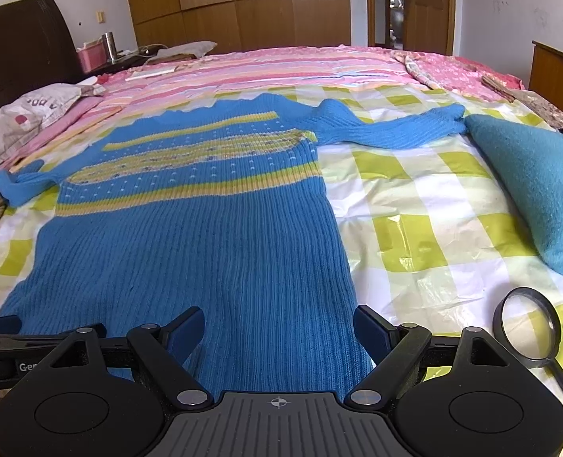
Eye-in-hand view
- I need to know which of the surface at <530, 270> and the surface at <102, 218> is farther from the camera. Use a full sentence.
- Between the surface at <530, 270> and the surface at <102, 218>, the more distant from the lens is the surface at <102, 218>.
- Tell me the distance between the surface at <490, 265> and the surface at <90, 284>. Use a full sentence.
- From the surface at <490, 265> to the surface at <90, 284> it is 33.8 centimetres.
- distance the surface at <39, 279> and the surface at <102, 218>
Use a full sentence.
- The surface at <39, 279> and the surface at <102, 218> are 9.7 centimetres apart.
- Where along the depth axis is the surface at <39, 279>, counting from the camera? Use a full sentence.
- Seen from the camera, the surface at <39, 279> lies at a depth of 21.9 centimetres.
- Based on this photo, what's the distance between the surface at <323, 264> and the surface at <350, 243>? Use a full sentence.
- The estimated distance from the surface at <350, 243> to the surface at <323, 264> is 3.6 centimetres.
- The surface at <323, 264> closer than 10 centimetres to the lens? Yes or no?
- no
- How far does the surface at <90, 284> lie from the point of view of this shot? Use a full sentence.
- The surface at <90, 284> lies at roughly 21.1 centimetres from the camera.
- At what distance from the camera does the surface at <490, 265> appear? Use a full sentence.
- Looking through the camera, the surface at <490, 265> is about 20.2 centimetres away.
